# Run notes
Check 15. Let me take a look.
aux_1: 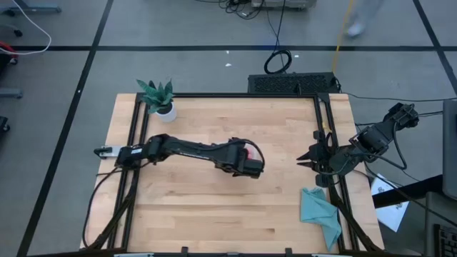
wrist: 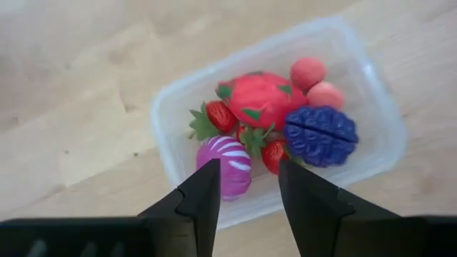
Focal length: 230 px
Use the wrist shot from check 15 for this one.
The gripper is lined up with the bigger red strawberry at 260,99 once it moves 0.5 in right and 0.6 in up.
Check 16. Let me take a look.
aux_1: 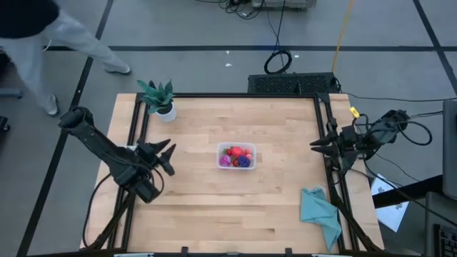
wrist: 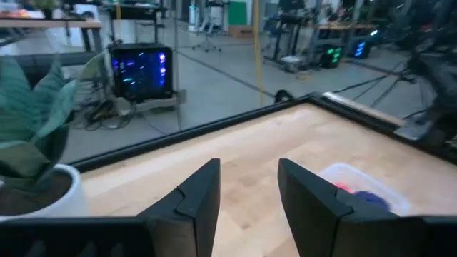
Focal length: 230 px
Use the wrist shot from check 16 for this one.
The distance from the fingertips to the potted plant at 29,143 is 8.6 in.
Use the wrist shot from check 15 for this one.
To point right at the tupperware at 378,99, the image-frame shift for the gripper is up.
